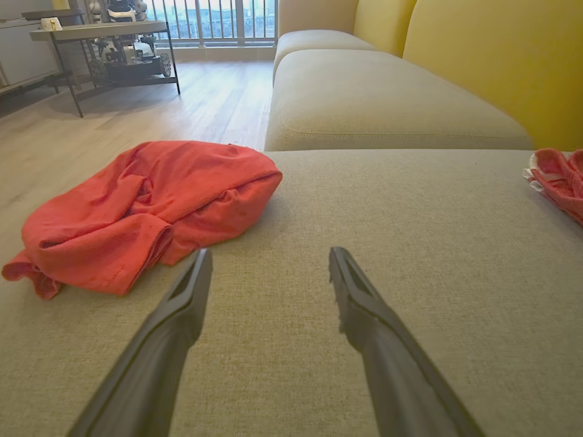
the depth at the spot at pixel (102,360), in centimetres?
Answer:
The depth is 17 cm.
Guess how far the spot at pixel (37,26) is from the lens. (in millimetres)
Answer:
The depth is 1914 mm.
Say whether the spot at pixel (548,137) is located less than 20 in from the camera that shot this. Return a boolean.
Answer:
false
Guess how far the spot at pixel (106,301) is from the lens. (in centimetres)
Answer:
The depth is 21 cm.
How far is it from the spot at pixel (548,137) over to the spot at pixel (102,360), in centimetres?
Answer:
Looks like 86 cm.
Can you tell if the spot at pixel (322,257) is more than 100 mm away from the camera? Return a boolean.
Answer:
true
